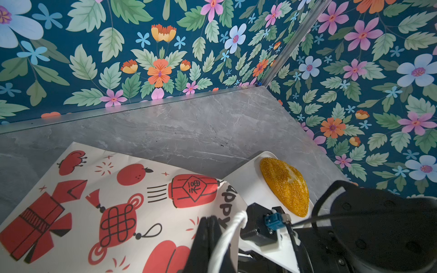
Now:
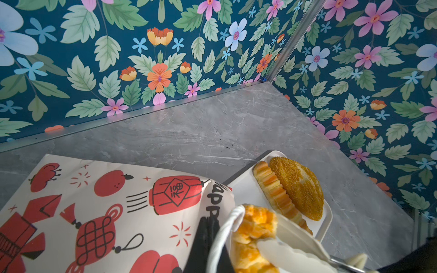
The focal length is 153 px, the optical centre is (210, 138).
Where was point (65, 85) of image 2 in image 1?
[66, 72]
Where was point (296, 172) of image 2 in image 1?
[285, 172]
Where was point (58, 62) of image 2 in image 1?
[62, 49]
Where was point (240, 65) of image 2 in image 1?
[237, 68]
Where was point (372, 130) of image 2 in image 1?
[356, 137]
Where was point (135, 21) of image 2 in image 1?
[140, 16]
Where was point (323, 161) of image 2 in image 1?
[310, 164]
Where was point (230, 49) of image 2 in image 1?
[229, 51]
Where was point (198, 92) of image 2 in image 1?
[196, 90]
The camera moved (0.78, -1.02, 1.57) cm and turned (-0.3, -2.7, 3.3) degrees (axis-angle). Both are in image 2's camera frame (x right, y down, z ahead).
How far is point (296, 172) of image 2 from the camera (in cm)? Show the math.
In image 1: (285, 172)
Lens distortion: small
Without the rotation = (285, 172) rotated by (0.3, 2.7, -3.3) degrees = (296, 167)
Shift in y = 167 - 172 = -5 px, too small to triangulate
Depth ≈ 39.9 cm
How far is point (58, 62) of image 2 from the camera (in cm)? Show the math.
In image 1: (62, 49)
Lens distortion: small, but non-square pixels can throw off triangulation
Depth ≈ 27.6 cm
